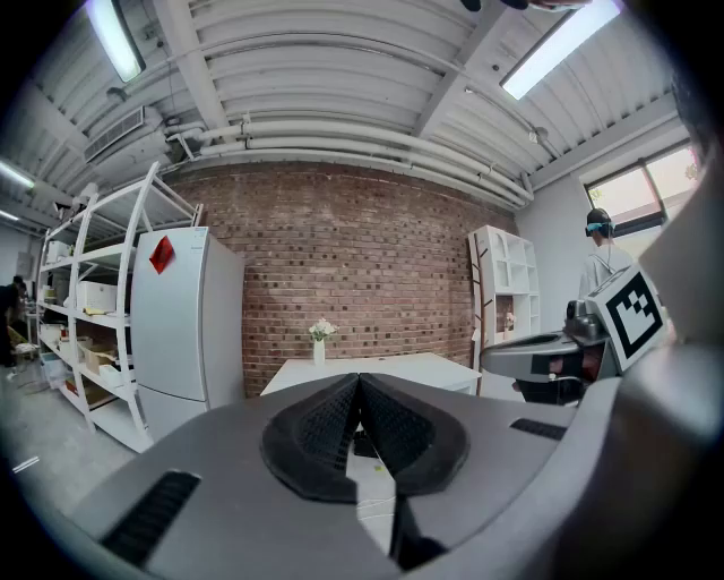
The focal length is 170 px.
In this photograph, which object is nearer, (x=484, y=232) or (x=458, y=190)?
(x=484, y=232)

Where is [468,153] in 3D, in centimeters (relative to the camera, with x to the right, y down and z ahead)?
(124.7, -155.5, 145.4)

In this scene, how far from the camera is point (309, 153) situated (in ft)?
4.187

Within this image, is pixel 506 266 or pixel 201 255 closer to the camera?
pixel 201 255

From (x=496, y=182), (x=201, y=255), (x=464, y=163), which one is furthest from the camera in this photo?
(x=496, y=182)

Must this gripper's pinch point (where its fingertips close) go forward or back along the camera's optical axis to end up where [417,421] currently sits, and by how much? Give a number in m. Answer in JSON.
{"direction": "back", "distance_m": 0.051}

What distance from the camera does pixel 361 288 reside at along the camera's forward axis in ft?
4.599

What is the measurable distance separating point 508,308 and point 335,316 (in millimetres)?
2033

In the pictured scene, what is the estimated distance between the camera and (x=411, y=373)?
0.999m

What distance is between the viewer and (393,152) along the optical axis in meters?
1.339

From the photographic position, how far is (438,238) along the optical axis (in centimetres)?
164.4

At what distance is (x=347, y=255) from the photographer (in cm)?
140.8

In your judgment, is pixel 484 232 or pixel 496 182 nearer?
pixel 484 232

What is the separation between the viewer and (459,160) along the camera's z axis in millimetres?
1340

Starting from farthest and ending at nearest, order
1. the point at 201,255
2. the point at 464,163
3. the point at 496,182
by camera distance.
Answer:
the point at 496,182, the point at 464,163, the point at 201,255

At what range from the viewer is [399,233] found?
5.065 feet

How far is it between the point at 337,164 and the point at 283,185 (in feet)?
1.913

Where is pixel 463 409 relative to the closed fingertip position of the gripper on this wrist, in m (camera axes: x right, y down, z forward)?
(0.034, -0.004, -0.055)

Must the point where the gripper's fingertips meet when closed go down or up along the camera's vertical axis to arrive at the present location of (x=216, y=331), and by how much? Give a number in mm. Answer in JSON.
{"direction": "down", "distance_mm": 183}

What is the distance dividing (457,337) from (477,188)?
1798mm

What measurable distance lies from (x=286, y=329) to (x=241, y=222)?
993 mm

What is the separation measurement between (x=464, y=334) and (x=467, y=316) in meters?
0.195

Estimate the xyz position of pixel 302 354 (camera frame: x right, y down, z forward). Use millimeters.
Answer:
(-447, 507, 1244)

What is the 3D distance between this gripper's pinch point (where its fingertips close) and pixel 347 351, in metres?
1.296

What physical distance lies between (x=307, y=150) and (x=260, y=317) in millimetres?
1504

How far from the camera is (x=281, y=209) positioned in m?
1.330

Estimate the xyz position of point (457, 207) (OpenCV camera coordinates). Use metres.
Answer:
(1.171, -0.976, 1.779)
